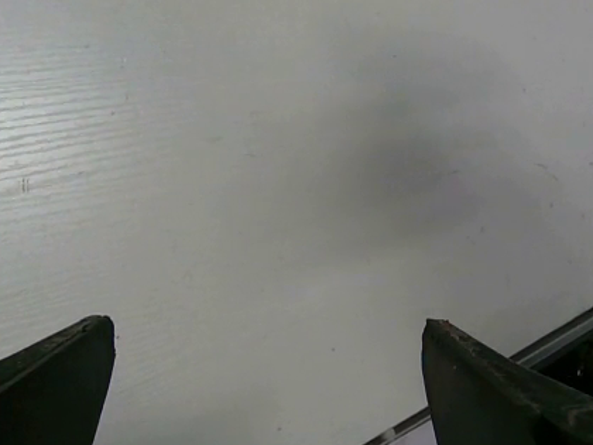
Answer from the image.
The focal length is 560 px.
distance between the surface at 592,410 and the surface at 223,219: 24.8 centimeters
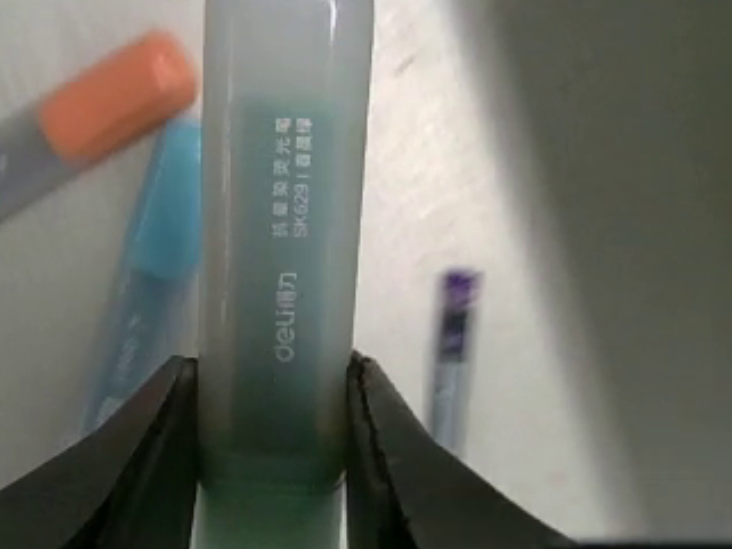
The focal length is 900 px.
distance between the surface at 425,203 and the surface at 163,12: 9.9 centimeters
